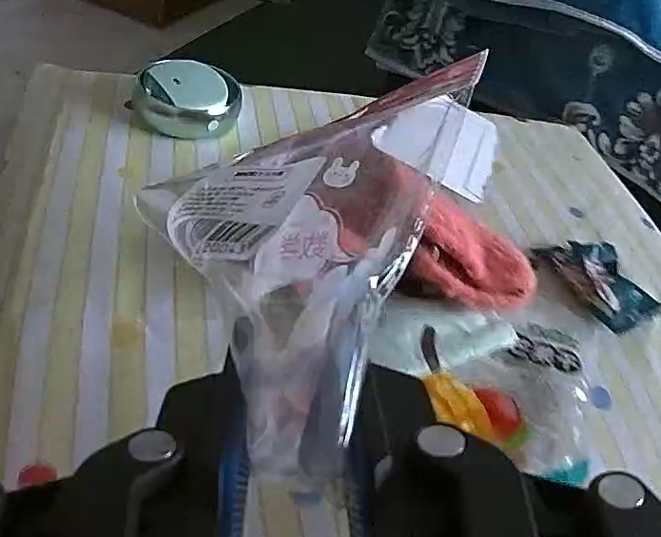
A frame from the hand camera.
Does the spot at column 319, row 529 or the spot at column 636, row 14 sit farther from the camera? Format: JSON -> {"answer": "spot at column 636, row 14"}
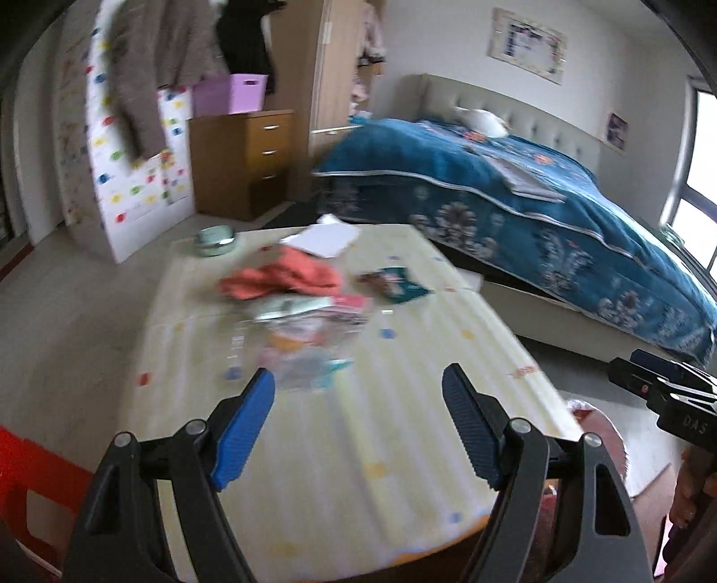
Does the spot at column 374, row 78 or the spot at column 364, row 504 sit farther from the camera? Format: JSON -> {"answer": "spot at column 374, row 78"}
